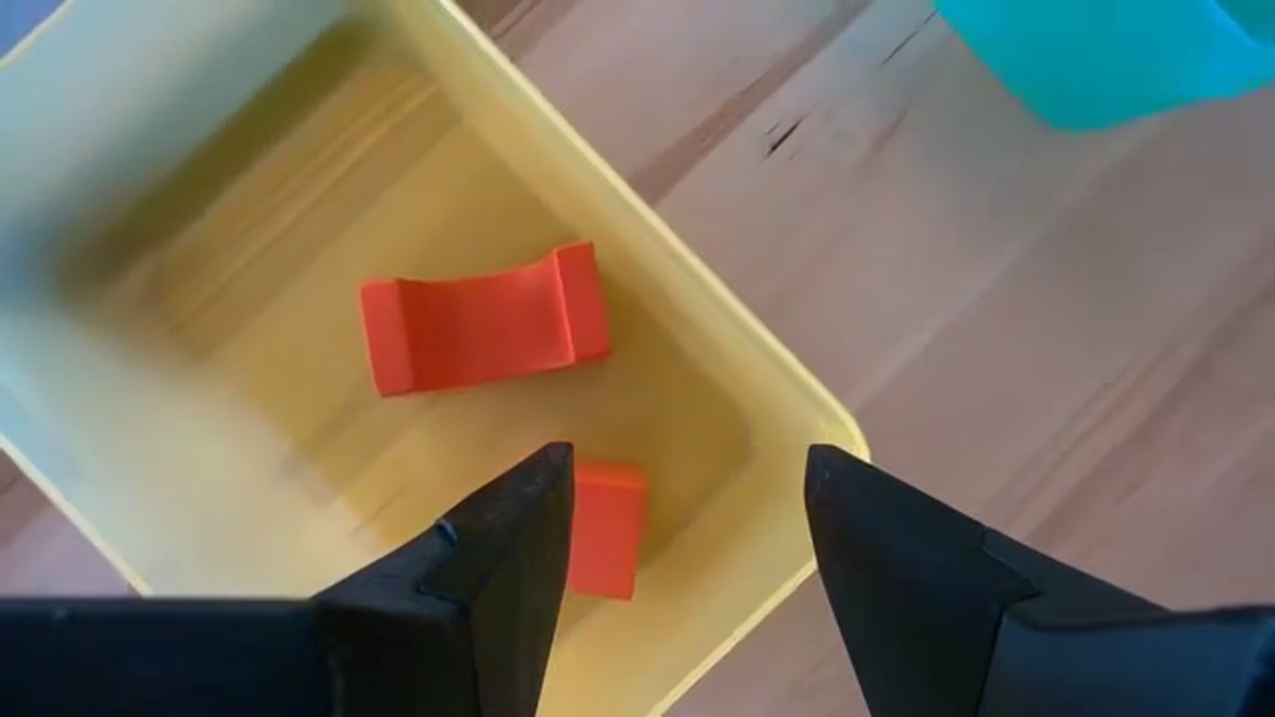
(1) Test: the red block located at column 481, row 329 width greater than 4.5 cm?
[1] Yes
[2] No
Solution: [2]
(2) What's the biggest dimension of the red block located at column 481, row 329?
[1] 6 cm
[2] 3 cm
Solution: [1]
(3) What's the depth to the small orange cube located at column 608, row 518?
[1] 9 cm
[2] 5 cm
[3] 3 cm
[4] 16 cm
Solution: [4]
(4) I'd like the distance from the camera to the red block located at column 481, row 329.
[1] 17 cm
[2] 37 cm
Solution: [1]
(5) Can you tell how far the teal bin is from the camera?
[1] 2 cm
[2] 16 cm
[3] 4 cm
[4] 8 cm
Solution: [2]
